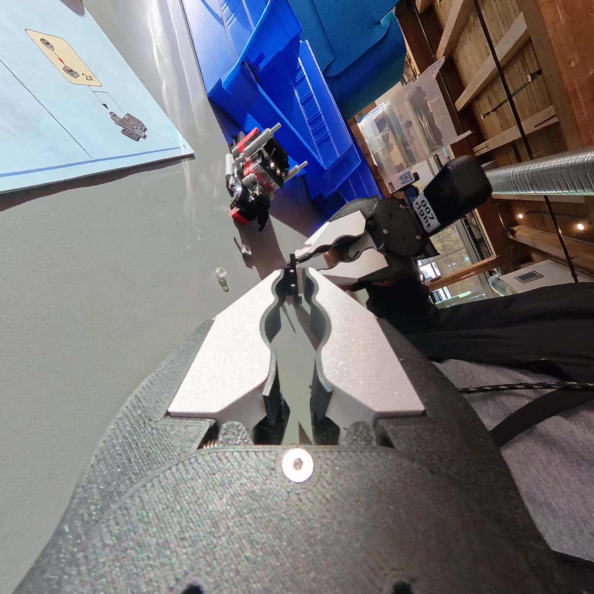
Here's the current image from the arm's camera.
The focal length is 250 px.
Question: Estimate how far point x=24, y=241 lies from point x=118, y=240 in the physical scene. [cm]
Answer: about 4 centimetres

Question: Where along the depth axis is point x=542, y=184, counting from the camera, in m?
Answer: about 3.06 metres

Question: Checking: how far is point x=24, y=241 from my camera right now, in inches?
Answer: about 4 inches

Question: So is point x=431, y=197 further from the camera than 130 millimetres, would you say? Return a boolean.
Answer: true

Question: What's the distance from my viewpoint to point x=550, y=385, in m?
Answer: about 0.22 metres

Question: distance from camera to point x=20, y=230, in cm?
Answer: about 10 centimetres

